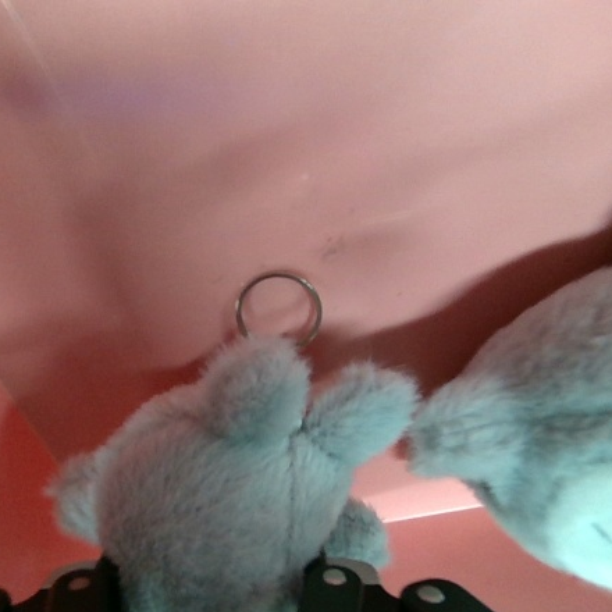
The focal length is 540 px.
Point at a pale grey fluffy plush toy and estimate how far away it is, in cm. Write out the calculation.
Position in the image: (216, 494)
Opposite edges: (124, 597), (412, 384)
Span in pixels = sqrt((412 - 124)^2 + (597 - 384)^2) = 358 px
Real span: about 8.0 cm
Distance from the camera = focal length * real span / span in pixels = 540 * 8.0 / 358 = 12.1 cm
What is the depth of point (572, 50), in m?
0.117
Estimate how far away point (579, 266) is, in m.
0.149
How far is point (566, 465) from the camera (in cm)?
11.1
